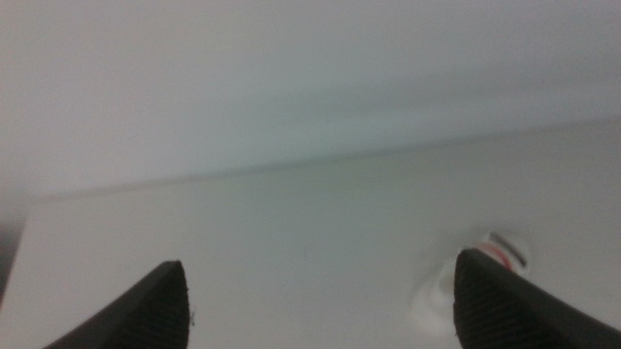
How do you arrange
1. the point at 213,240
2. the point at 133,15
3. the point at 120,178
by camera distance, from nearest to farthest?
the point at 133,15 < the point at 213,240 < the point at 120,178

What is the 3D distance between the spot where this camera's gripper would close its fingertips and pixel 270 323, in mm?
316

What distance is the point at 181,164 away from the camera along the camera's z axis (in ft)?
1.754

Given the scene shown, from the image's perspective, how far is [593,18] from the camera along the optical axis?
50.3 cm

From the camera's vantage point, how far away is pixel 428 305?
0.419 metres

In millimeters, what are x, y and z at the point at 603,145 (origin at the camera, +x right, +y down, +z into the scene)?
(382, -38, 575)

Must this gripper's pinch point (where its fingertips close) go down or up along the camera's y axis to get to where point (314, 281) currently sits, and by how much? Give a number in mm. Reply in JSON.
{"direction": "down", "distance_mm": 76}

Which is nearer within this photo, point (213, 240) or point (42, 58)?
point (42, 58)

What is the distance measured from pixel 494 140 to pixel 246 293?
381 mm

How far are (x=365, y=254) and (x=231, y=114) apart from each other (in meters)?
0.214

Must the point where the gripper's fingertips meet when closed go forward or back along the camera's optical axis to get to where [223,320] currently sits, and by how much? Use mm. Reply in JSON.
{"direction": "forward", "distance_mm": 296}

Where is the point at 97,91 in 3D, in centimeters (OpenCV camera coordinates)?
(-21.4, -8.4, 44.5)

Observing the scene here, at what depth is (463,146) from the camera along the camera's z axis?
58.1 centimetres

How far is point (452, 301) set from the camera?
418mm

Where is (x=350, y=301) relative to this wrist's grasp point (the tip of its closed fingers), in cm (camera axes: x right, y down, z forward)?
(3.5, 9.1, 30.7)

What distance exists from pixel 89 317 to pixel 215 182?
7.64 inches

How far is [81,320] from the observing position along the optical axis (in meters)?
0.417

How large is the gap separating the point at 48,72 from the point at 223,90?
0.165 meters

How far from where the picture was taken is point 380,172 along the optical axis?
0.552 metres

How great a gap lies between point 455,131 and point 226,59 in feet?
1.012

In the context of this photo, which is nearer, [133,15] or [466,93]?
[133,15]

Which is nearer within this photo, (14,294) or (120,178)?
(14,294)

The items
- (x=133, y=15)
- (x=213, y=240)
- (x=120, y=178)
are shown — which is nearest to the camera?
(x=133, y=15)

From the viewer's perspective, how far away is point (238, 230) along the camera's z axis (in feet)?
1.585

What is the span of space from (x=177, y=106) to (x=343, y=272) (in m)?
0.251

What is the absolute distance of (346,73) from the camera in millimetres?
490

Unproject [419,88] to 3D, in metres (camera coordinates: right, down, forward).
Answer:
(0.130, -0.102, 0.521)
